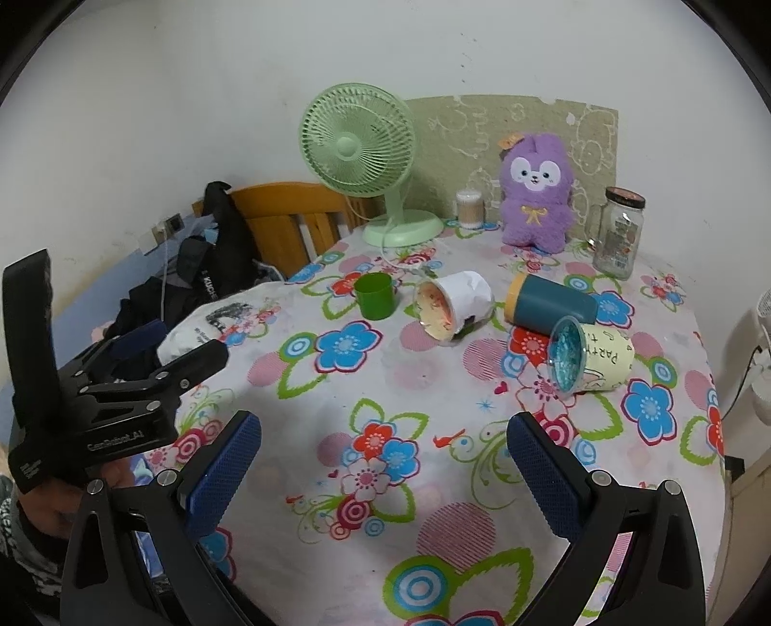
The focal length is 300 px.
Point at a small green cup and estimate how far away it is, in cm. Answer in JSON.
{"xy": [373, 290], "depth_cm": 40.4}
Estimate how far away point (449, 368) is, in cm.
31.0
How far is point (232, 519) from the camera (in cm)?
20.8
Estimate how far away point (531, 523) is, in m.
0.172
